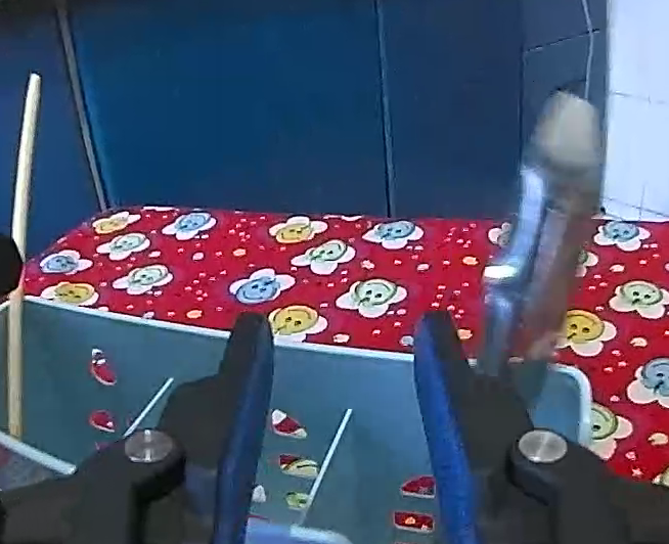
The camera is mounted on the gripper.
nearest to cam (the surface at column 40, row 416|the surface at column 457, row 258) = the surface at column 40, row 416
nearer item, the surface at column 147, row 285 vs the surface at column 620, row 122 = the surface at column 147, row 285
depth offset the surface at column 664, row 26 relative to the surface at column 76, row 108 = 56.5 cm
the surface at column 456, row 58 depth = 103.2 cm
